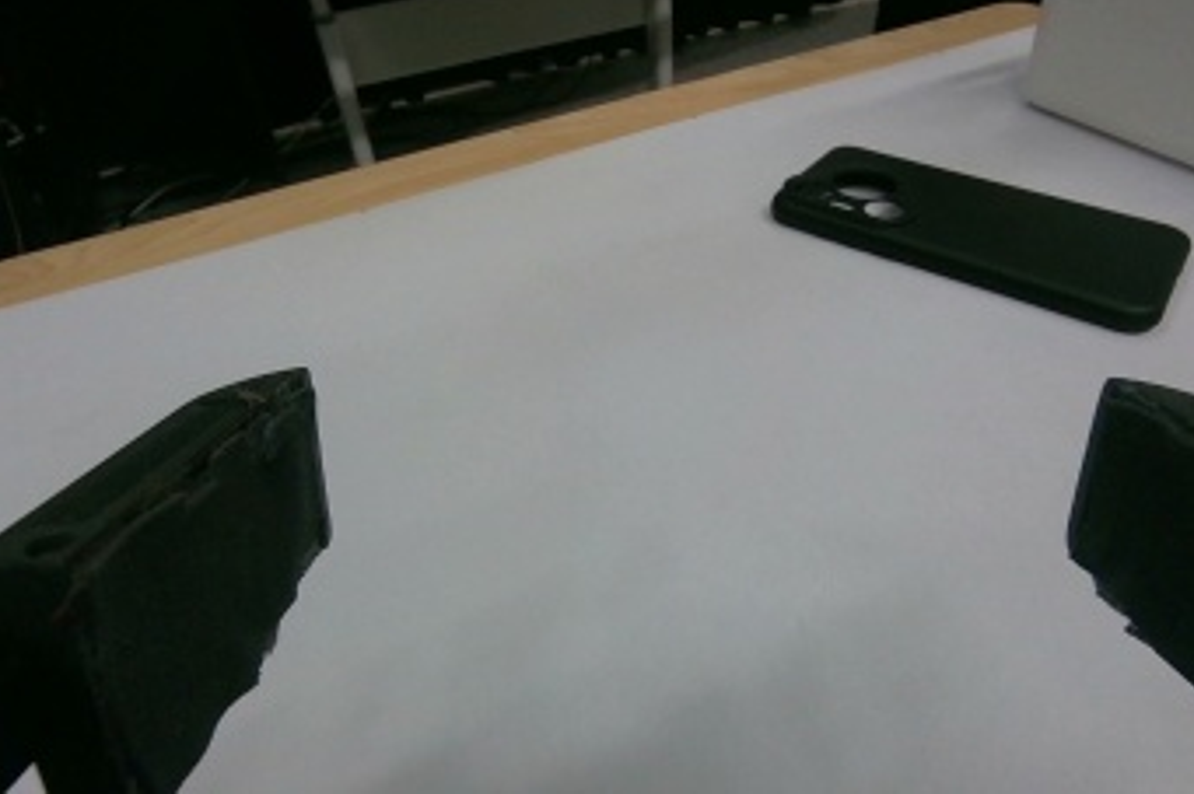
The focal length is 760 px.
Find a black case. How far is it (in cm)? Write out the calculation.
Pixel: (982, 232)
Endpoints: (793, 178), (1170, 286)
Size in pixels = √((1170 - 793)² + (286 - 178)²) = 392 px
Actual size ≈ 16.0 cm
Depth = focal length · actual size / size in pixels = 760 · 16.0 / 392 = 31.0 cm
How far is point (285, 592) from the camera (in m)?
0.080
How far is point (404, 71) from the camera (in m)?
1.647
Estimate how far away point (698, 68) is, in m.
2.235
